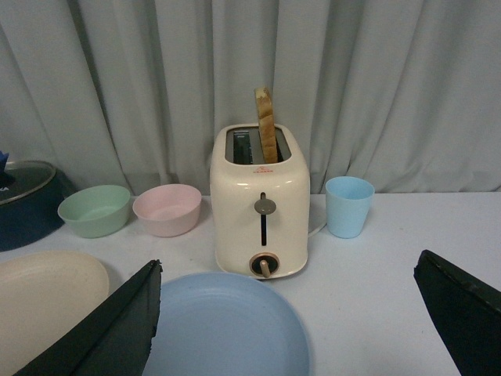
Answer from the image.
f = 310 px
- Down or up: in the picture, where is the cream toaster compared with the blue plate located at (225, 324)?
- up
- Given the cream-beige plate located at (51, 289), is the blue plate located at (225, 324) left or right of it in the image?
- right
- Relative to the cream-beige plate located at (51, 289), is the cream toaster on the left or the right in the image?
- right
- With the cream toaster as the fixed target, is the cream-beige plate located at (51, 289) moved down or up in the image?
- up
